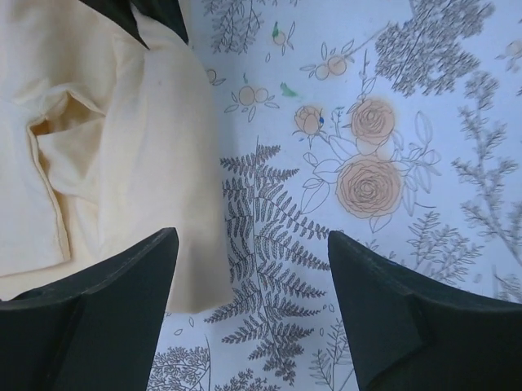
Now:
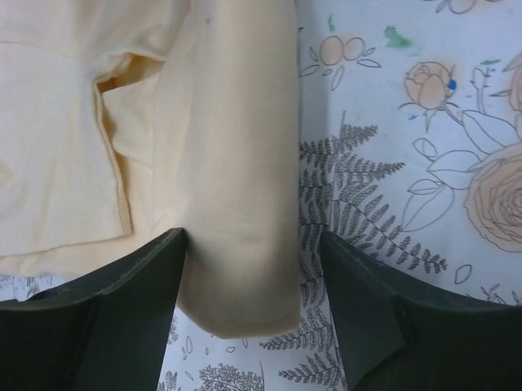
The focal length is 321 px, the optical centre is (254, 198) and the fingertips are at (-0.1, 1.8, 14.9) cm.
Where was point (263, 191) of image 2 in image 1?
[208, 195]
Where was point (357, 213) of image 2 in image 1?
[272, 205]
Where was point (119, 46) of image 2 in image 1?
[55, 88]
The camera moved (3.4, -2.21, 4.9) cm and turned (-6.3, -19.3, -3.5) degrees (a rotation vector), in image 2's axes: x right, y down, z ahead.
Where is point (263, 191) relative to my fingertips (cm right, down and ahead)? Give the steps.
Match in image 1: (208, 195)
Lens distortion: small
Corrected for the turn = (208, 195) rotated by (6.3, 19.3, 3.5) degrees = (319, 160)
Shift in x = 319 − 263 = 56 px
Pixels from centre = 319 − 254 = 65 px
Depth = (focal length × move right − pixels from centre × move ahead) ÷ shift = (321 × 3.4 − 65 × 4.9) ÷ 56 = (1091.4 − 318.5) ÷ 56 = 772.9 ÷ 56 = 13.8 cm
Right of the camera = (x − centre x) × depth ÷ focal length = (263 − 254) × 13.8 ÷ 321 = 0.4 cm
Down from the camera = (y − centre y) × depth ÷ focal length = (191 − 198) × 13.8 ÷ 321 = -0.3 cm
From the fingertips = (right, down, depth) − fingertips = (0.4, -0.3, 13.8) − (-0.1, 1.8, 14.9) = (0.5, -2.1, -1.1) cm
Is that point where the fingertips would close? no
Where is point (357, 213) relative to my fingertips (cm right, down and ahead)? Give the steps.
Match in image 1: (272, 205)
Lens distortion: small
Corrected for the turn = (272, 205) rotated by (6.3, 19.3, 3.5) degrees = (388, 173)
Shift in y = 173 − 213 = -40 px
Pixels from centre = 173 − 198 = -25 px
Depth = (focal length × move down − pixels from centre × move ahead) ÷ shift = (321 × (-2.21) − (-25) × 4.9) ÷ (-40) = (-709.41 − (-122.5)) ÷ (-40) = -586.91 ÷ (-40) = 14.7 cm
Right of the camera = (x − centre x) × depth ÷ focal length = (357 − 254) × 14.7 ÷ 321 = 4.7 cm
Down from the camera = (y − centre y) × depth ÷ focal length = (213 − 198) × 14.7 ÷ 321 = 0.7 cm
From the fingertips = (right, down, depth) − fingertips = (4.7, 0.7, 14.7) − (-0.1, 1.8, 14.9) = (4.8, -1.1, -0.2) cm
Is that point where the fingertips would close? maybe
